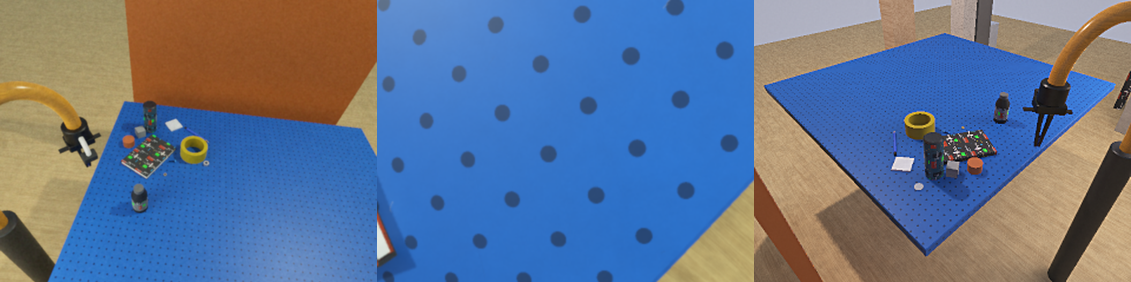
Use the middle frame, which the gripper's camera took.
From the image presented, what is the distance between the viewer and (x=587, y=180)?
0.172 meters

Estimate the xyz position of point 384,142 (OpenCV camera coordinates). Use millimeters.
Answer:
(-72, 0, 189)

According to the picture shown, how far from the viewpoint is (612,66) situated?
0.164 m

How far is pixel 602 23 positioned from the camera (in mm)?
163

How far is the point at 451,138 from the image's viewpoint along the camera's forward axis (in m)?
0.182

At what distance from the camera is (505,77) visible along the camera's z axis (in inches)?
6.84

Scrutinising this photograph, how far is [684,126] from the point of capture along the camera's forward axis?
16.1 centimetres

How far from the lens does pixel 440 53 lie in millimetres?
178

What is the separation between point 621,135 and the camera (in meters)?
0.167

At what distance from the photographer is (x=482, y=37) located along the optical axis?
17.4cm
